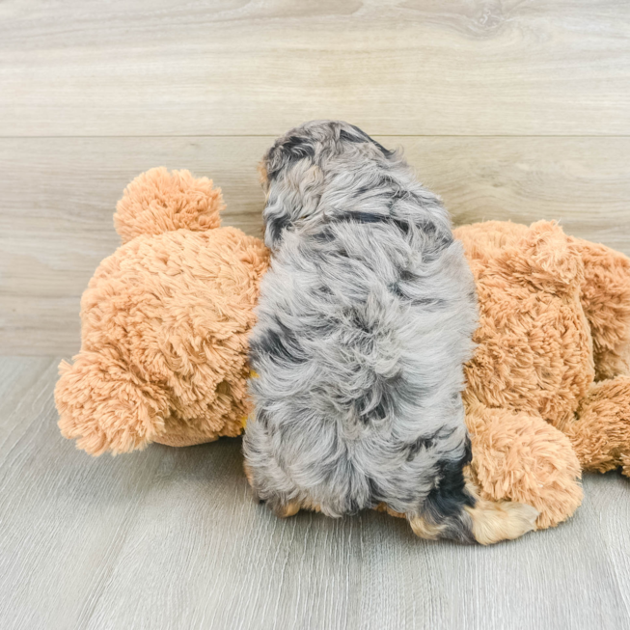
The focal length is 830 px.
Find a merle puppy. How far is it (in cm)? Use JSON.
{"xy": [365, 343], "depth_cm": 45.6}
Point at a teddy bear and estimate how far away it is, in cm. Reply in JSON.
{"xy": [513, 375], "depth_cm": 52.5}
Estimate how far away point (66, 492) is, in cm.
55.3
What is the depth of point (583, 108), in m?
0.593
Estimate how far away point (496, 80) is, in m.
0.585
